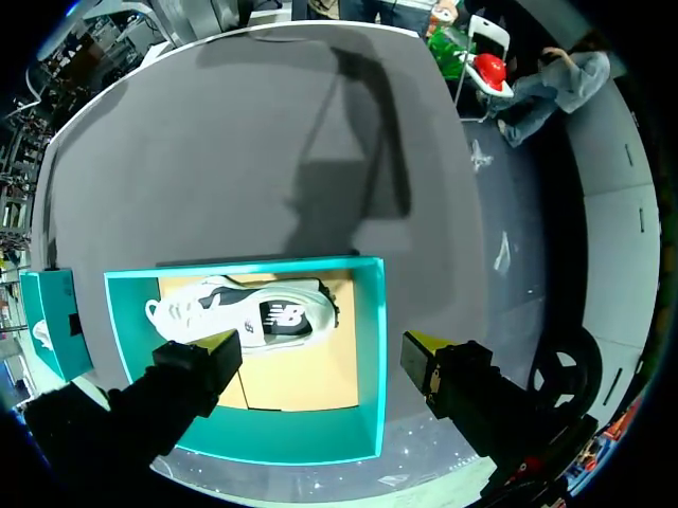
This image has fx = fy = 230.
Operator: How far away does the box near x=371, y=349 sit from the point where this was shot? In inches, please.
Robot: I'd estimate 10.2 inches.
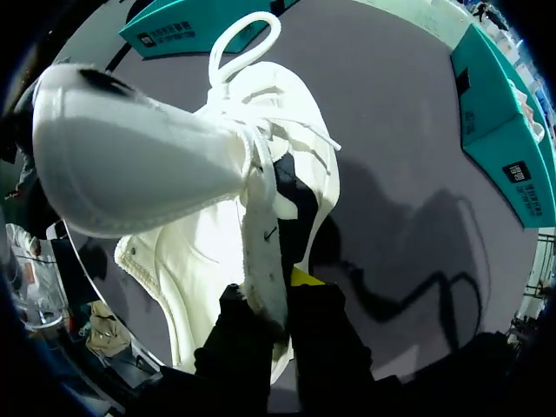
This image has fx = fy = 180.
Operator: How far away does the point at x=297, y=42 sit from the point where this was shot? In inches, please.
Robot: I'd estimate 8.9 inches.
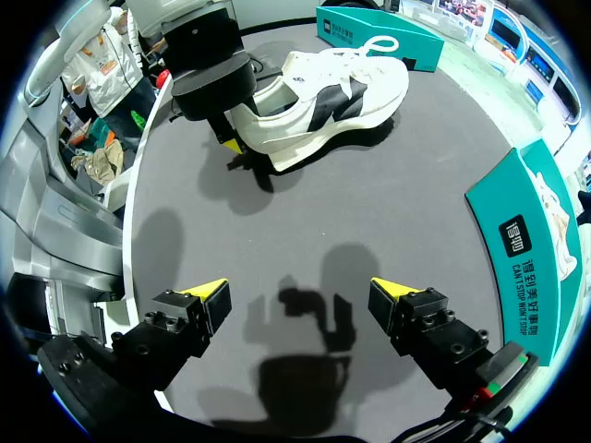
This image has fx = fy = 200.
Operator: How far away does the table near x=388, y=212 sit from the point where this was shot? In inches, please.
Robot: I'd estimate 10.0 inches.
